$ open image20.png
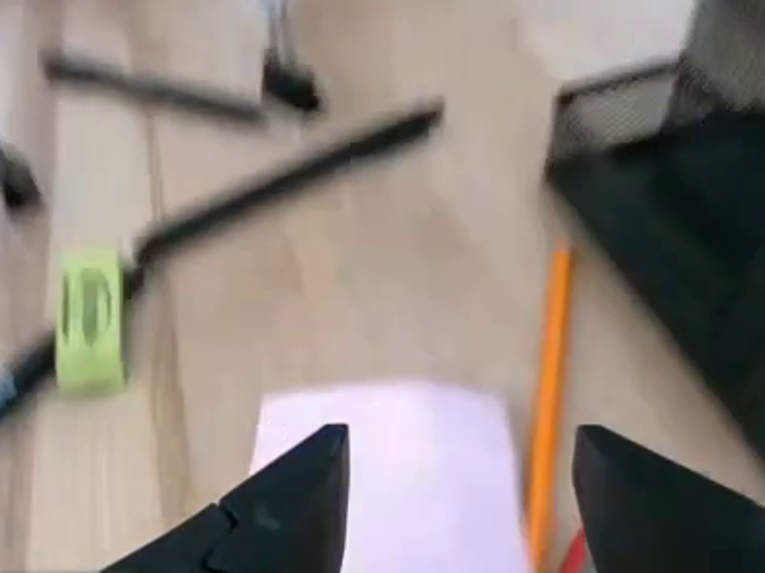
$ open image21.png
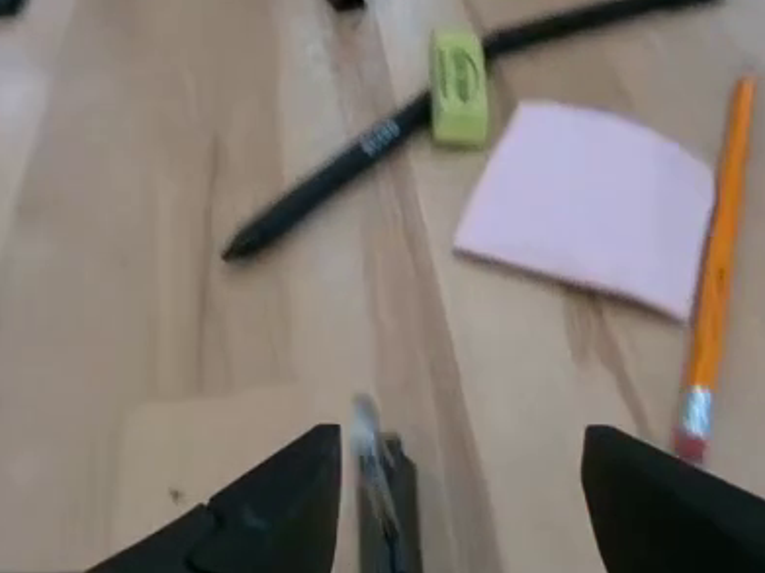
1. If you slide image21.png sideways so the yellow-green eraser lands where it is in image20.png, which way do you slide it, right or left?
left
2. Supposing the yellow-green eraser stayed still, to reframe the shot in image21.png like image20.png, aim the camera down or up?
up
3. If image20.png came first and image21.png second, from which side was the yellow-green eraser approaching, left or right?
left
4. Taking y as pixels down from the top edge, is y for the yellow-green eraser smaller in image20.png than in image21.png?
no
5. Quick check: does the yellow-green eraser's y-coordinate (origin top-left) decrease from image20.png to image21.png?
yes
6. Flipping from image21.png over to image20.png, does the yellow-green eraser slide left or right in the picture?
left
